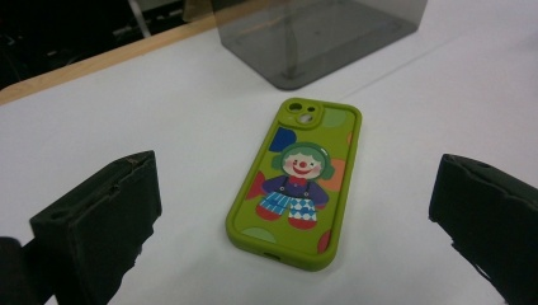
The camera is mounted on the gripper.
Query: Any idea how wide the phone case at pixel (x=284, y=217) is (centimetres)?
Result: 7.3 centimetres
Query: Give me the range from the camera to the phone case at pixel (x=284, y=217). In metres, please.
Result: 0.186 metres
